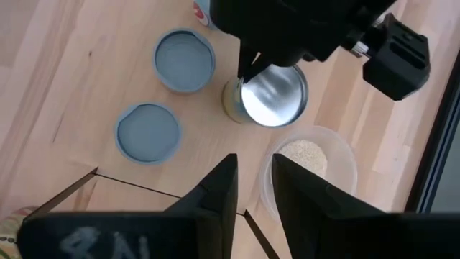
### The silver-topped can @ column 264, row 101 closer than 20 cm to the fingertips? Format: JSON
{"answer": true}

